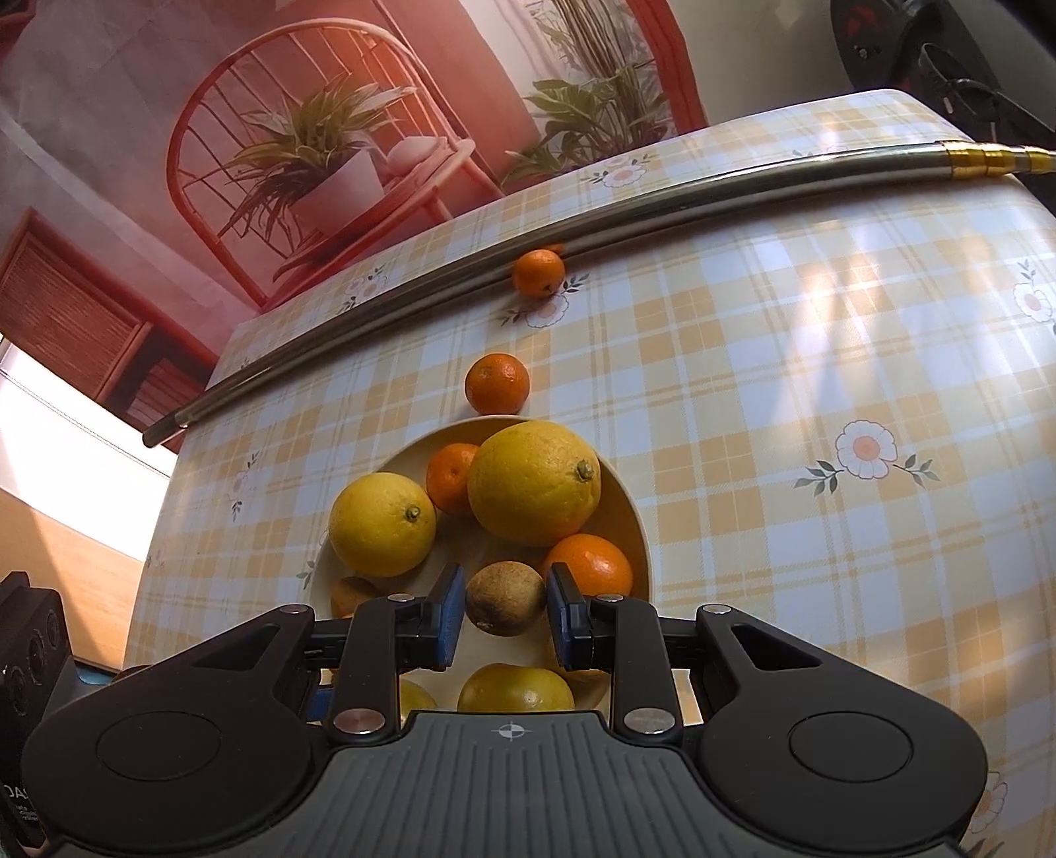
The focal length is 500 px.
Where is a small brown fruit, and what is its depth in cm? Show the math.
Location: (503, 594)
Edge pixels: (505, 561), (505, 636)
Size in pixels = 636 − 561 = 75 px
True size ≈ 2.1 cm
Depth = focal length × true size / size in pixels = 500 × 2.1 / 75 = 14.0 cm
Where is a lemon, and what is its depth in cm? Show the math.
Location: (533, 474)
Edge pixels: (534, 421), (534, 546)
Size in pixels = 546 − 421 = 125 px
True size ≈ 5.3 cm
Depth = focal length × true size / size in pixels = 500 × 5.3 / 125 = 21.2 cm
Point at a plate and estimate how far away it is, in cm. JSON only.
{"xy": [463, 543], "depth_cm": 25.8}
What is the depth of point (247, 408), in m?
0.481
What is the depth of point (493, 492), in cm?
20.7
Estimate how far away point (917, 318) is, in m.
0.184
